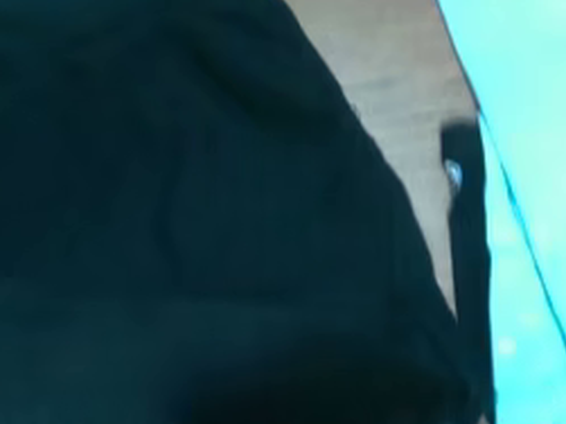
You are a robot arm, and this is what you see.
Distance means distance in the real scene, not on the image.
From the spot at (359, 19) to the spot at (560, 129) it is 5.5in.
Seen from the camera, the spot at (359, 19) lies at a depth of 19.1in.
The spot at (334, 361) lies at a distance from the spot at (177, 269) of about 4.4in.
